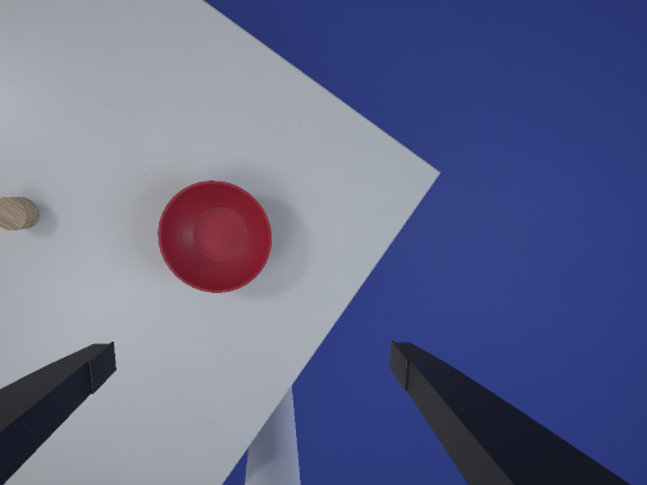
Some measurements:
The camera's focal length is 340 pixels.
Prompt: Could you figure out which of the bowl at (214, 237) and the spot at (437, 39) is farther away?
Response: the spot at (437, 39)

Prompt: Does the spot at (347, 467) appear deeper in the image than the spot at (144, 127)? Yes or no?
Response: yes

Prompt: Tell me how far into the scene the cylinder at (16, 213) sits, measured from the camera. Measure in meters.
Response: about 0.355 m

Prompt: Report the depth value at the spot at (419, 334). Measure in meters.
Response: about 1.413 m

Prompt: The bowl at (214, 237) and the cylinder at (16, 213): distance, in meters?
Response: about 0.220 m

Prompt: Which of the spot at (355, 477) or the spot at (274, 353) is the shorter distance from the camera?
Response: the spot at (274, 353)

